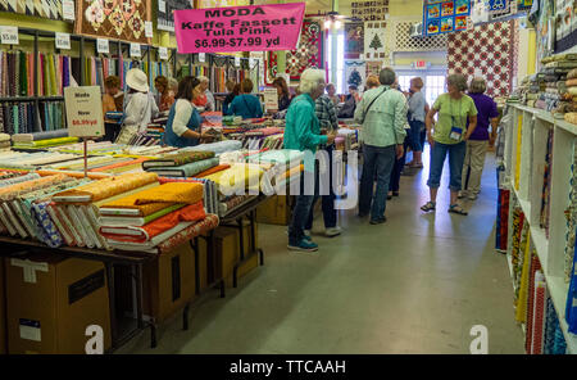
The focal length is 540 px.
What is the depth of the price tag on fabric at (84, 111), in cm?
312.1
